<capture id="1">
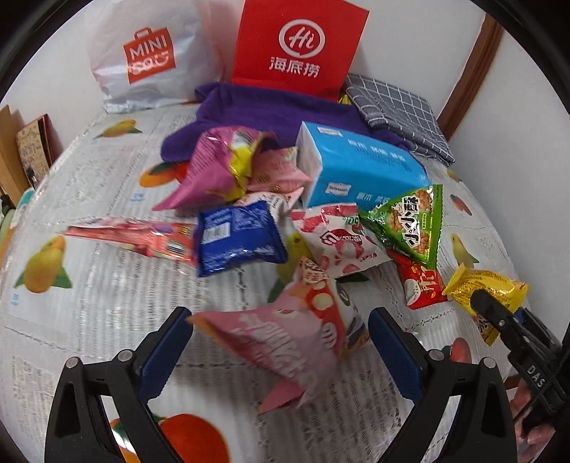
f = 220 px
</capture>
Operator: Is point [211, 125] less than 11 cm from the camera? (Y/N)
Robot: N
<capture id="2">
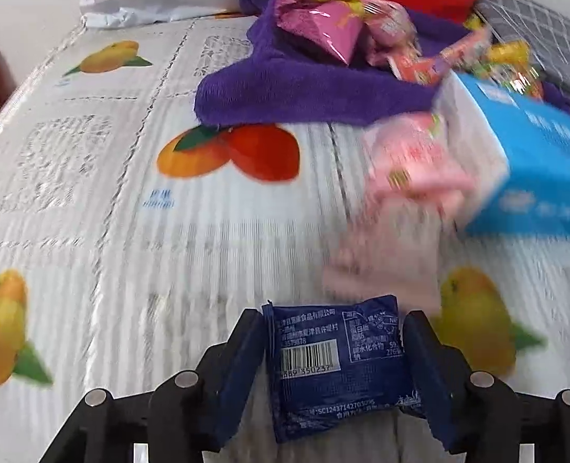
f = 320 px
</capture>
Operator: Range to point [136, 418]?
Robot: 6.7 cm
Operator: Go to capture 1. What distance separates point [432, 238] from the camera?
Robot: 14.5 cm
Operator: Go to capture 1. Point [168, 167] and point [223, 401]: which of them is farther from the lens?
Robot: point [168, 167]
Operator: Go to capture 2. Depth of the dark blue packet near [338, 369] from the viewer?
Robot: 10.4 cm
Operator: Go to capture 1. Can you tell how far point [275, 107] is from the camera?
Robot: 34.7 cm
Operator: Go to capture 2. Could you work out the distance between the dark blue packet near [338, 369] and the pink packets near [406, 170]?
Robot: 9.7 cm
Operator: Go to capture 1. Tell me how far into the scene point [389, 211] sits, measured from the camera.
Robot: 16.7 cm
